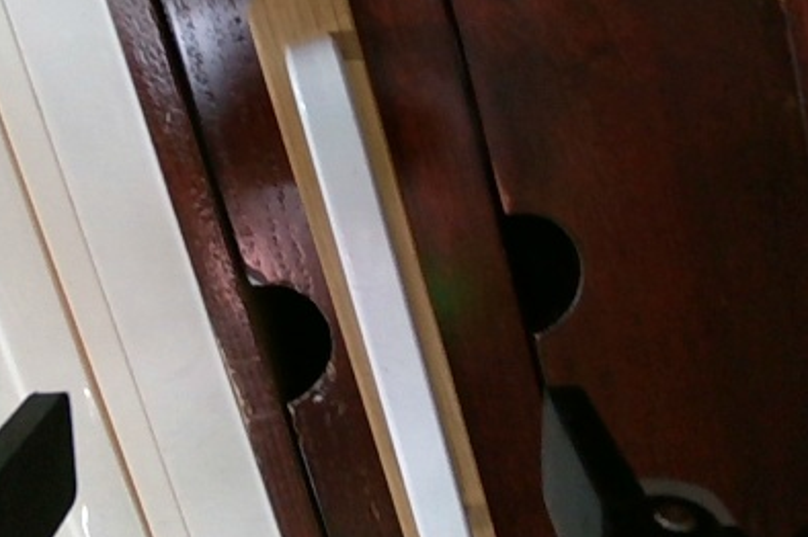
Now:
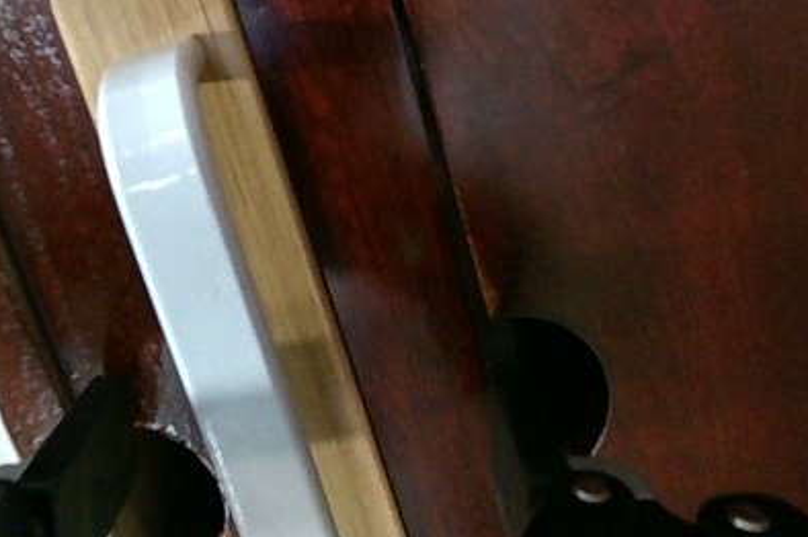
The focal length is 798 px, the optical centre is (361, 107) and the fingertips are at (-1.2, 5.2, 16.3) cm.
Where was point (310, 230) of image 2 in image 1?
[393, 155]
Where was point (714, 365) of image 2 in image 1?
[649, 252]
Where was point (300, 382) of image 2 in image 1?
[400, 252]
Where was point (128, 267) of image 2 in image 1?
[281, 176]
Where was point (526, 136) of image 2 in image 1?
[527, 98]
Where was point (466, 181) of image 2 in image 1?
[491, 125]
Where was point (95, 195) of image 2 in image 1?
[262, 130]
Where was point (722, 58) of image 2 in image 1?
[649, 52]
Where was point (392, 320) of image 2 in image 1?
[442, 215]
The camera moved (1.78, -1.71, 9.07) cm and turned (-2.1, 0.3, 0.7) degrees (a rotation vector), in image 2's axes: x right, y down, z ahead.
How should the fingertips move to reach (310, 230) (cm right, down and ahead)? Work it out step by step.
In image 1: (393, 155)
Lens distortion: small
Corrected for the turn = (393, 155) rotated by (2.1, -0.3, -0.7) degrees = (389, 125)
Shift in y = 125 − 230 = -105 px
Pixels from centre = 125 − 107 = 18 px
Depth = (focal length × move down − pixels from centre × move ahead) ÷ shift = (798 × (-1.71) − 18 × 9.07) ÷ (-105) = (-1364.58 − 163.26) ÷ (-105) = -1527.84 ÷ (-105) = 14.6 cm
Right of the camera = (x − centre x) × depth ÷ focal length = (310 − 361) × 14.6 ÷ 798 = -0.9 cm
Down from the camera = (y − centre y) × depth ÷ focal length = (230 − 107) × 14.6 ÷ 798 = 2.3 cm
From the fingertips = (right, down, depth) − fingertips = (-0.9, 2.3, 14.6) − (-1.2, 5.2, 16.3) = (0.3, -2.9, -1.7) cm
If I closed now, would that point be between the fingertips? no
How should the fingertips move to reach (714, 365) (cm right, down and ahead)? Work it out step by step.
In image 1: (649, 252)
Lens distortion: small
Corrected for the turn = (649, 252) rotated by (2.1, -0.3, -0.7) degrees = (644, 218)
Shift in y = 218 − 365 = -147 px
Pixels from centre = 218 − 107 = 111 px
Depth = (focal length × move down − pixels from centre × move ahead) ÷ shift = (798 × (-1.71) − 111 × 9.07) ÷ (-147) = (-1364.58 − 1006.77) ÷ (-147) = -2371.35 ÷ (-147) = 16.1 cm
Right of the camera = (x − centre x) × depth ÷ focal length = (714 − 361) × 16.1 ÷ 798 = 7.1 cm
Down from the camera = (y − centre y) × depth ÷ focal length = (365 − 107) × 16.1 ÷ 798 = 5.2 cm
From the fingertips = (right, down, depth) − fingertips = (7.1, 5.2, 16.1) − (-1.2, 5.2, 16.3) = (8.3, 0.0, -0.2) cm
If I closed now, would that point be between the fingertips? no
